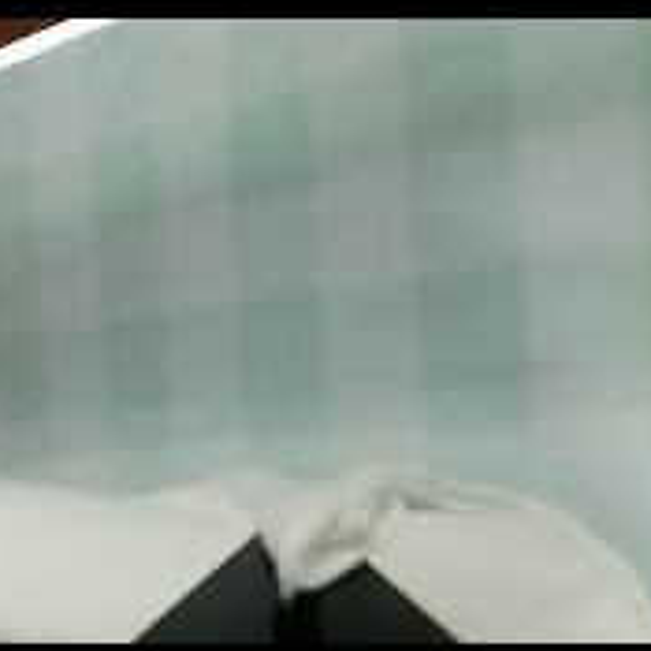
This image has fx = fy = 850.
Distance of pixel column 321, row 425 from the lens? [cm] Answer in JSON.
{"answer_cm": 33.5}
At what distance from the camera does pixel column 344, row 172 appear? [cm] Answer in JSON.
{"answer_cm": 33.7}
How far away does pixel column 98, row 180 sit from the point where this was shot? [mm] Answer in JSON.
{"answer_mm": 399}
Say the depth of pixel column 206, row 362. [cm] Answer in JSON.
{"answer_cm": 36.4}
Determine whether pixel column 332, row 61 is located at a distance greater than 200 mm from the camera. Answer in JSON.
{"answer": true}
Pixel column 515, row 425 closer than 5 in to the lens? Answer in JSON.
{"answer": false}
